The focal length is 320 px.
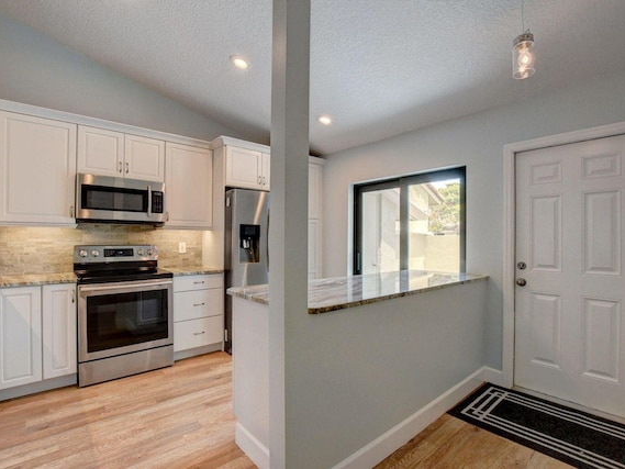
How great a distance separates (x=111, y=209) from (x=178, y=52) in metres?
1.54

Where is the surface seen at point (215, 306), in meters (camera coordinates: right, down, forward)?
(-1.05, 0.79, 3.49)

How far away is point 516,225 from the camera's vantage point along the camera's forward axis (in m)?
2.65

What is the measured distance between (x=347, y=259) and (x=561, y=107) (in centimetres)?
257

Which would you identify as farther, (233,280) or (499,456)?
(233,280)

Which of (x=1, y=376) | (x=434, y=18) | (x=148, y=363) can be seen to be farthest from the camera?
(x=148, y=363)

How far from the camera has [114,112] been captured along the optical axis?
332cm

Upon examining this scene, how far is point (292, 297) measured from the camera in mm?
1390

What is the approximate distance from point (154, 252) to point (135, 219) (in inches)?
18.3

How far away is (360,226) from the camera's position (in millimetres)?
4106

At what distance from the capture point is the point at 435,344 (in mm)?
2193

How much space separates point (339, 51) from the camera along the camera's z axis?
2382 mm

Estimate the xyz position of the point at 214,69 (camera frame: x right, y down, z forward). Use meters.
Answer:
(-0.91, -1.53, 2.99)

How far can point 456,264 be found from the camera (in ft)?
10.3

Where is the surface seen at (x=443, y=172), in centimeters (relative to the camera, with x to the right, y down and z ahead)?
(131, -62, 321)

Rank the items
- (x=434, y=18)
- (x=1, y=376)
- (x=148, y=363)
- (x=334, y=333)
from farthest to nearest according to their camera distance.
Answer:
(x=148, y=363) → (x=1, y=376) → (x=434, y=18) → (x=334, y=333)

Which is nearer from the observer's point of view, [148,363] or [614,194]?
[614,194]

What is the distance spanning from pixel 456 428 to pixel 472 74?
249 cm

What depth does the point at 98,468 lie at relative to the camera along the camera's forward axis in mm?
1725

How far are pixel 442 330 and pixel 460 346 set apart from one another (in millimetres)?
354

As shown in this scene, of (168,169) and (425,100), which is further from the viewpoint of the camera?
(168,169)

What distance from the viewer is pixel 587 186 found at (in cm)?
231

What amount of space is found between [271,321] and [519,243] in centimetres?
225
